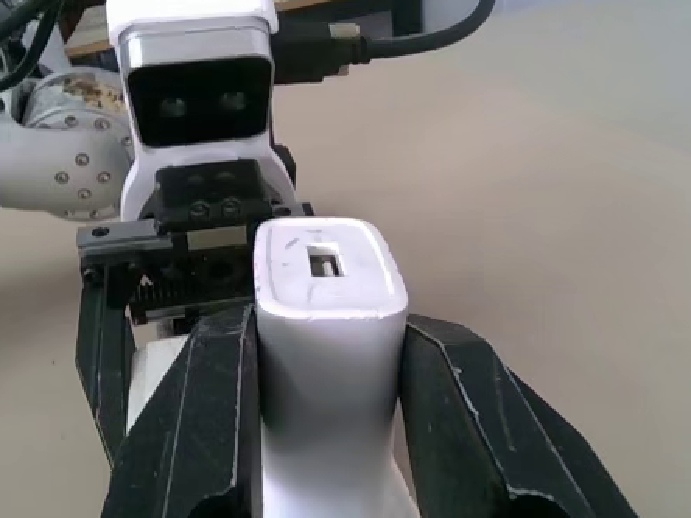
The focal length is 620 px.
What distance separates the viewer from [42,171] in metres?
0.239

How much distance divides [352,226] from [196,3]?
3.57 inches

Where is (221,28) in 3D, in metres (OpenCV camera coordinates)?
(-0.033, -0.061, 0.162)

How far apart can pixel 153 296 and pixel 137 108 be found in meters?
0.060

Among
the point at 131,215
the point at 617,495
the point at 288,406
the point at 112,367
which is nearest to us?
the point at 617,495

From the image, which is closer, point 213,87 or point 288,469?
point 288,469

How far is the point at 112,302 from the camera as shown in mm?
173

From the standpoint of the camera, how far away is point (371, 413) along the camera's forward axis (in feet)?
0.307

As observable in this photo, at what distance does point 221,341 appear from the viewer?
82 mm

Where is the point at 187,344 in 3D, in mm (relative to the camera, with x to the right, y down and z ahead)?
(-21, 11, 81)

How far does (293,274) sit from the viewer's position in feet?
0.304

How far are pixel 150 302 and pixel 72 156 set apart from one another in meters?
0.087

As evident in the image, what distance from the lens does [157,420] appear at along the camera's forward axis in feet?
0.213

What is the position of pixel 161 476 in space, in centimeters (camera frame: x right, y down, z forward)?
(-1.8, 2.1, 5.8)

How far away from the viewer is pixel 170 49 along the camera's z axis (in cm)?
15.9

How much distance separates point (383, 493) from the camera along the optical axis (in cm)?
10.3

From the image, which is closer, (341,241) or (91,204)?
(341,241)

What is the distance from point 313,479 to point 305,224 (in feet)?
0.138

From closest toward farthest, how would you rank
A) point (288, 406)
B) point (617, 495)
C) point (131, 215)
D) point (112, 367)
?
point (617, 495) < point (288, 406) < point (112, 367) < point (131, 215)

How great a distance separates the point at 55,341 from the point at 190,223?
10.2cm

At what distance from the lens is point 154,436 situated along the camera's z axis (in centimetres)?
6.3

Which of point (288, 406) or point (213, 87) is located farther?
point (213, 87)

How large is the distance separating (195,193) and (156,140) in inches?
0.81
